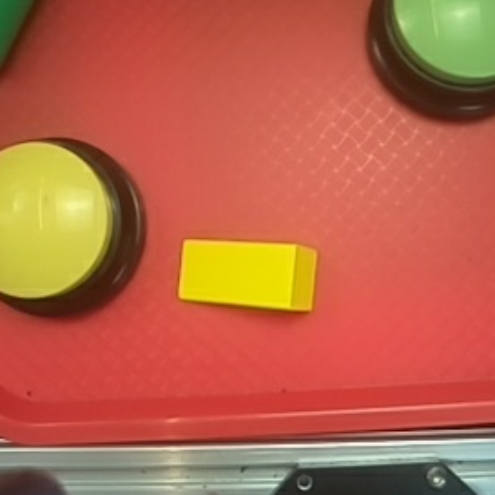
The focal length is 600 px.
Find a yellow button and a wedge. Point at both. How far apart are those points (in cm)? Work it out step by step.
Yellow button: pixel (38, 222), depth ≈ 26.4 cm
Wedge: pixel (249, 276), depth ≈ 27.8 cm
Offset in the image plane ≈ 9.6 cm
Depth offset = 27.8 - 26.4 = 1.4 cm
Straight-line distance = √(offset in the image plane² + depth offset²) = √(9.6² + 1.4²) = 9.7 cm
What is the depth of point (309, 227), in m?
0.29
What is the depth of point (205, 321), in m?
0.29
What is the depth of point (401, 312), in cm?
29.2
